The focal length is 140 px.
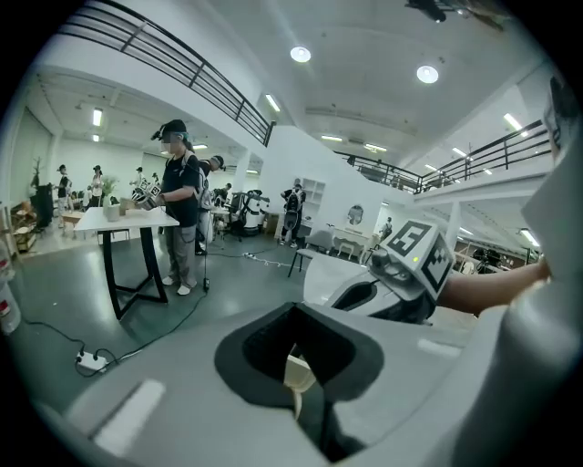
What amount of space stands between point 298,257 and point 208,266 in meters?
1.63

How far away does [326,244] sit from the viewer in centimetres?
199.5

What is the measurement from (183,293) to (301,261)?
65.68 inches

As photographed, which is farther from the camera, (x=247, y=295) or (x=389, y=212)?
(x=389, y=212)

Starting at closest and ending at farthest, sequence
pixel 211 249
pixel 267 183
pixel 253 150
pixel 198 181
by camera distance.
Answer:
pixel 198 181 < pixel 211 249 < pixel 253 150 < pixel 267 183

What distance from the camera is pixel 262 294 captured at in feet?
4.75

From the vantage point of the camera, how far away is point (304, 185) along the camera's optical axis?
3.76 metres

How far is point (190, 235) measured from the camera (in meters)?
1.02

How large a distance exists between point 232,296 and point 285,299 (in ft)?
1.86

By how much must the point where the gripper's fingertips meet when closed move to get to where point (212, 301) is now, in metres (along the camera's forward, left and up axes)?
(1.005, 0.760, -0.565)

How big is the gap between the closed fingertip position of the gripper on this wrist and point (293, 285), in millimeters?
1773

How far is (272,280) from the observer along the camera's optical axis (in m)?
1.76

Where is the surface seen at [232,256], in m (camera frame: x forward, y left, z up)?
(2.093, 0.964, -0.339)

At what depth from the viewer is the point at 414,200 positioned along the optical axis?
4.01 meters

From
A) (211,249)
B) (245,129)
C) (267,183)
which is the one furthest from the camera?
(267,183)

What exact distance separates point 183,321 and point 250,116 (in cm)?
494.0

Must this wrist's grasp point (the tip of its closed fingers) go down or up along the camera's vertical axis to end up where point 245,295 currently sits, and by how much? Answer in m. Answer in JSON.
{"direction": "down", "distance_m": 0.577}

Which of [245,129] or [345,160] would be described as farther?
[345,160]

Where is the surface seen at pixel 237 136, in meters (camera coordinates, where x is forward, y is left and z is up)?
(2.865, 1.387, 2.487)

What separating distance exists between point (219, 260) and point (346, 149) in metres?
8.52

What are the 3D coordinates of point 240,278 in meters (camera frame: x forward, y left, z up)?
(1.605, 0.654, -0.534)

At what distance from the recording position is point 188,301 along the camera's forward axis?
997mm

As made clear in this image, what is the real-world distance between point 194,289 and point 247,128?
14.059 feet

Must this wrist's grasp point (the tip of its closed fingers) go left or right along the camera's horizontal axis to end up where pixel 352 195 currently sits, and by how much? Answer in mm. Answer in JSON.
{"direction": "right", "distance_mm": 1627}

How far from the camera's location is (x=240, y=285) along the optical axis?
4.838ft

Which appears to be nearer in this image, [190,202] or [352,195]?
[190,202]

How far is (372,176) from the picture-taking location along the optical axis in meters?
4.65
